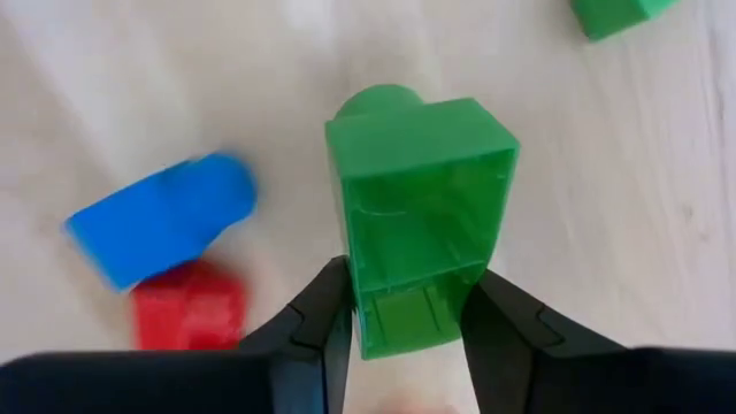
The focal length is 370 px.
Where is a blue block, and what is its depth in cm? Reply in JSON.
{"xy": [144, 230], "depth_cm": 12.9}
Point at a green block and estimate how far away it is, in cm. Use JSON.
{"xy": [422, 155], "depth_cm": 6.4}
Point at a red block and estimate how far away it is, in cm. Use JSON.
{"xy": [188, 300], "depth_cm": 14.2}
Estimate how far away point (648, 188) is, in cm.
15.6
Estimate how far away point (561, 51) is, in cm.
13.8
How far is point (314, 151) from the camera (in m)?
0.152
